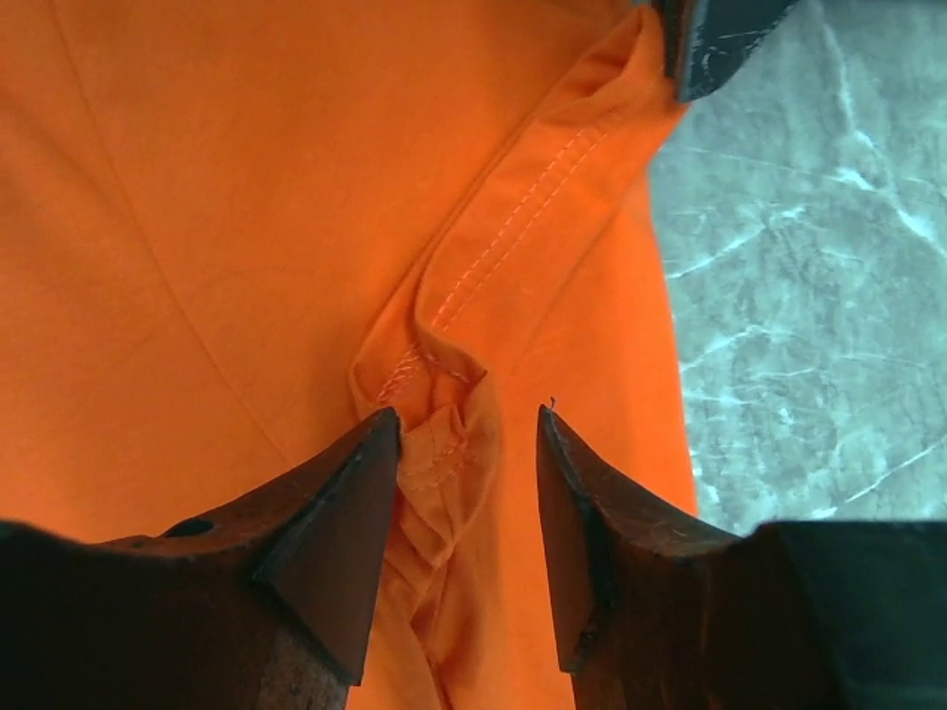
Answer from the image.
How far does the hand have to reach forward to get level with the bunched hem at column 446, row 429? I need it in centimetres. 0.9 centimetres
